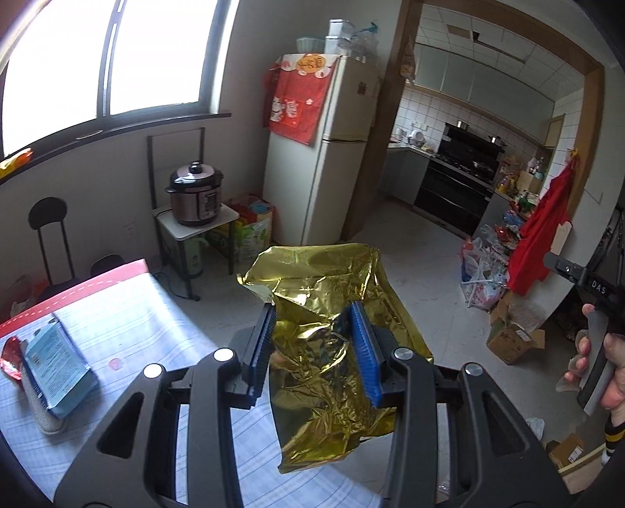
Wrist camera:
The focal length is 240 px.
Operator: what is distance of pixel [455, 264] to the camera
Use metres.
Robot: 2.096
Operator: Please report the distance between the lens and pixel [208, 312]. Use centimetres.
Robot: 119.4
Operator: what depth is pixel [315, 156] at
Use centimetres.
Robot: 128.2
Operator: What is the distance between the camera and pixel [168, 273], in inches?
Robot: 52.2
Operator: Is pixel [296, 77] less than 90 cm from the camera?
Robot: nope
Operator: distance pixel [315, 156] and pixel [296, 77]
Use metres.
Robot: 0.516
